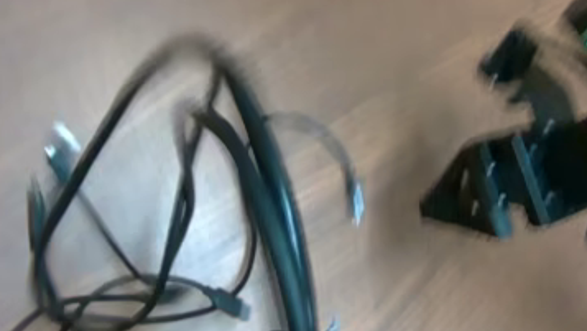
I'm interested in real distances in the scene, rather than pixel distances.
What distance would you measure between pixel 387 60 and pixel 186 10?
0.220m

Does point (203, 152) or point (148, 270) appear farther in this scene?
point (203, 152)

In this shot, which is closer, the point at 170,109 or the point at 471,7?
the point at 170,109

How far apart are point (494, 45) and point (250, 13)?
0.299 metres

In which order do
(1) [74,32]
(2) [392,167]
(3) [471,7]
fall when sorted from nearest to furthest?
(1) [74,32] → (2) [392,167] → (3) [471,7]

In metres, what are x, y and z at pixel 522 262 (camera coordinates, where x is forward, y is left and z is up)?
(0.567, -0.248, -0.105)

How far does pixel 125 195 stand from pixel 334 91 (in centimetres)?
23.3

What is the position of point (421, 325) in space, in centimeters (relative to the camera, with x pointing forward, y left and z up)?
(51.7, -12.6, -15.6)

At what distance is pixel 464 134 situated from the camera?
59.2 centimetres

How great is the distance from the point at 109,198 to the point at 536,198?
1.127ft

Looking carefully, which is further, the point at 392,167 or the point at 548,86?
the point at 392,167

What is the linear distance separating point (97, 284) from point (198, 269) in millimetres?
83

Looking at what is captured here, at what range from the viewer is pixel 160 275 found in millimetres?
463

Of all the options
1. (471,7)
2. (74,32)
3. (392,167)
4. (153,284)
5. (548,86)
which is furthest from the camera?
(471,7)

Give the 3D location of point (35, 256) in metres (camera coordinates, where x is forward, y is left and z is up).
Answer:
(0.442, 0.210, -0.074)

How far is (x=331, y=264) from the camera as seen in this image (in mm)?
508

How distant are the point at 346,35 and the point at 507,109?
8.31 inches

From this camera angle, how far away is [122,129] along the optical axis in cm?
49.0

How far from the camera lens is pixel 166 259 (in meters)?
0.469

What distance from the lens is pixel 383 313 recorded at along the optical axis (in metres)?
0.509

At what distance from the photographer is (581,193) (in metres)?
0.329

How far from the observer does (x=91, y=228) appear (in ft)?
1.508

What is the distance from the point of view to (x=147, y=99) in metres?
0.504
